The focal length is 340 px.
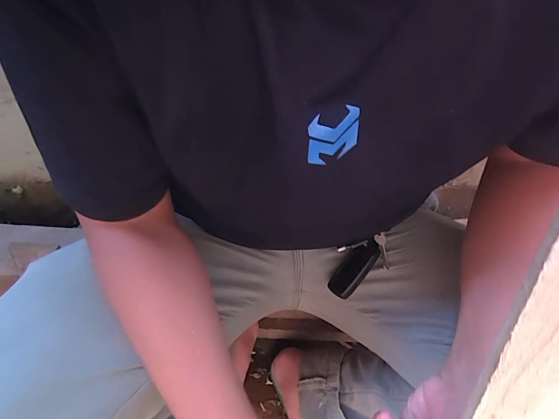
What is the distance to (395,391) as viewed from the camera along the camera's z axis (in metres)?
0.419

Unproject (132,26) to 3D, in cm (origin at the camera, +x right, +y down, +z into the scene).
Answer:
(-7.4, -9.2, 16.3)

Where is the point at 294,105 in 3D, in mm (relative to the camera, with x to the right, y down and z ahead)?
(8, -60, 195)

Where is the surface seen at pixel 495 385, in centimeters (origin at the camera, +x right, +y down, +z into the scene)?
(10.8, 8.9, 17.9)

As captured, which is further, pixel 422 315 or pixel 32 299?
pixel 422 315

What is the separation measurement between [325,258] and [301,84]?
26.2cm

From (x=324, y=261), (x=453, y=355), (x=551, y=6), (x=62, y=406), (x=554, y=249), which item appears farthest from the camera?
(x=324, y=261)

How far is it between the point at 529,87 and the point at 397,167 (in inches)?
3.46

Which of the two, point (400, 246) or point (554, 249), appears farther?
point (400, 246)

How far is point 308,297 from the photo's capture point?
1.388 feet

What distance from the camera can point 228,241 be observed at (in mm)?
389

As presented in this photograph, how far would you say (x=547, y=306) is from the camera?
0.164 m

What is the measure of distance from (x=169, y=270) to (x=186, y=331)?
0.051m

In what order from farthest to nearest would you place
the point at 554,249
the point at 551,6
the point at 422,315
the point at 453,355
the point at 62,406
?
the point at 422,315 > the point at 453,355 > the point at 62,406 > the point at 551,6 > the point at 554,249

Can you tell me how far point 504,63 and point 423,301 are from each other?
0.826 ft

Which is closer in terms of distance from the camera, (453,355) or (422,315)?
(453,355)

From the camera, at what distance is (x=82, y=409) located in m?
0.243

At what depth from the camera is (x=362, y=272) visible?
38.0cm

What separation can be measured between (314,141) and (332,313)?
0.903 ft

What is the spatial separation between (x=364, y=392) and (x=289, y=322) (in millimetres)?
237

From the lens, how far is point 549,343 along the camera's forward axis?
0.543ft

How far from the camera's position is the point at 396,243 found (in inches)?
15.97

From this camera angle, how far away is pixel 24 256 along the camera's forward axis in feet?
1.655
